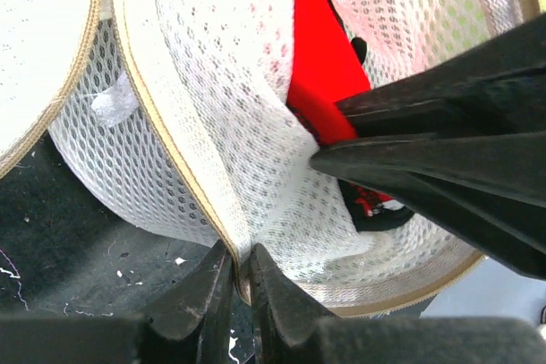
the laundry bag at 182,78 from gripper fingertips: 72 millimetres
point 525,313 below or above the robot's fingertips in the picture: below
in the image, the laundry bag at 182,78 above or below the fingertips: above
